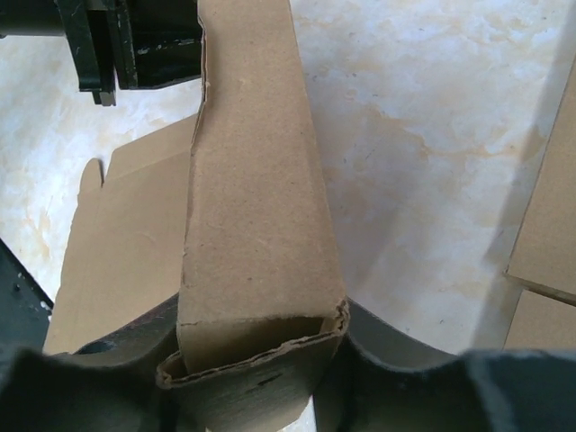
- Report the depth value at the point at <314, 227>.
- about 9.4 centimetres
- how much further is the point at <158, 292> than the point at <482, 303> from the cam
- about 6.8 centimetres
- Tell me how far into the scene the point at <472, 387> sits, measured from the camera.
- about 3.5 centimetres
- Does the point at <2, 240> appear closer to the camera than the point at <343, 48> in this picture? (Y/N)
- N
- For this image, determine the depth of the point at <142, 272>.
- about 28.7 centimetres
